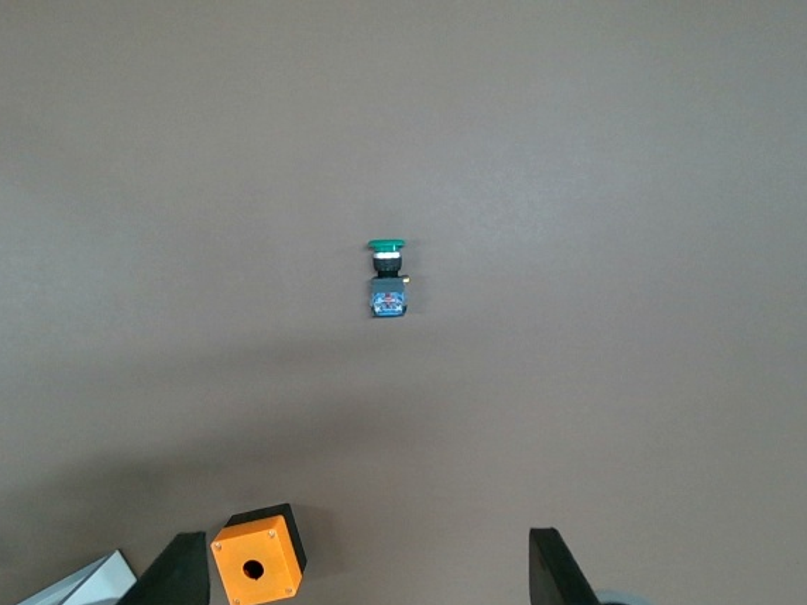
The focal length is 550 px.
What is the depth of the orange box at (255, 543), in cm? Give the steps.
Real span ≈ 9.7 cm
Edges: (247, 513), (271, 600)
Span in pixels = sqrt((271 - 247)^2 + (600 - 513)^2) = 90 px
Distance from the camera = focal length * real span / span in pixels = 550 * 9.7 / 90 = 59.3 cm
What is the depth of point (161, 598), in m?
0.12
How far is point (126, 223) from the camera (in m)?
0.58
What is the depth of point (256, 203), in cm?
57.1
